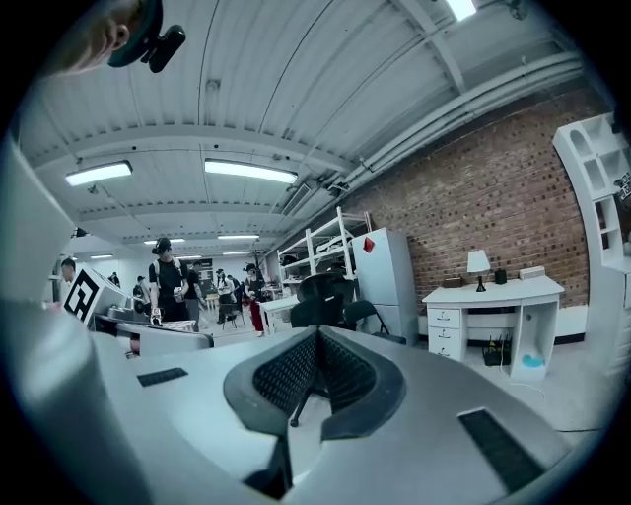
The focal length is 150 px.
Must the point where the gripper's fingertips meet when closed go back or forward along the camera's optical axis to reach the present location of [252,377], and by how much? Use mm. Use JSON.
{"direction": "back", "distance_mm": 56}

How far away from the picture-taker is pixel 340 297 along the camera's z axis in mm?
1121

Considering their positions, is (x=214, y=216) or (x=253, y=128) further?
(x=214, y=216)

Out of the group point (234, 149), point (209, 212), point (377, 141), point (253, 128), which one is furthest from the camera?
point (209, 212)

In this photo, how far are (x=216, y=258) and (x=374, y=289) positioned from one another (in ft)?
14.85

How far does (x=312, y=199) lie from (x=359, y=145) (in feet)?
4.31

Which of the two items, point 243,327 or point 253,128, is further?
point 243,327

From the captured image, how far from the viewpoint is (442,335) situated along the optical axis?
104.6 cm

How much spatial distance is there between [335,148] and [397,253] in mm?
1761

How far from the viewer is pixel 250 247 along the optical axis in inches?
181.77

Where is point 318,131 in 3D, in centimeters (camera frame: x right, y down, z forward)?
(-0.7, -159.5, 161.0)

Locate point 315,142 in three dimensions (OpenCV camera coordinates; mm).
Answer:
(-45, -1427, 1635)

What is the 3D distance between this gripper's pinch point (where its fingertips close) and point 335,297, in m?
0.98

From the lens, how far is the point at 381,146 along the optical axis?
6.291 ft

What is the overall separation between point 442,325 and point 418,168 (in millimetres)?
1905

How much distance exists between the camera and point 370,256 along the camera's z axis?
169.2cm

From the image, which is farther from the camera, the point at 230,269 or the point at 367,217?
the point at 230,269

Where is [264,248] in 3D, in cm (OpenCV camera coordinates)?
(-184.4, -19.5, 480.8)

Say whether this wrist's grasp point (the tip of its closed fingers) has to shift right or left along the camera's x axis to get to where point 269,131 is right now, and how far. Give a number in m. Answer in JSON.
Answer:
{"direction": "left", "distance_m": 0.609}

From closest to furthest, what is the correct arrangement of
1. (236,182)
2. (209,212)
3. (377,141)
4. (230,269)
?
(377,141) → (236,182) → (209,212) → (230,269)

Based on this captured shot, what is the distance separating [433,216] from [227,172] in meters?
2.62

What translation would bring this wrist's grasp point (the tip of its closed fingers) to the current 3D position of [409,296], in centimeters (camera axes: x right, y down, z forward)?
(110.1, 46.4, 149.6)

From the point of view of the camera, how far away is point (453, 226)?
1.36m

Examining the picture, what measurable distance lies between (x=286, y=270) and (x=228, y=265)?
6.113 feet

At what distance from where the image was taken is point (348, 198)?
9.054 feet

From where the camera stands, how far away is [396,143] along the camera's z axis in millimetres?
1425

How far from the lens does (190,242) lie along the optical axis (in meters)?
3.84
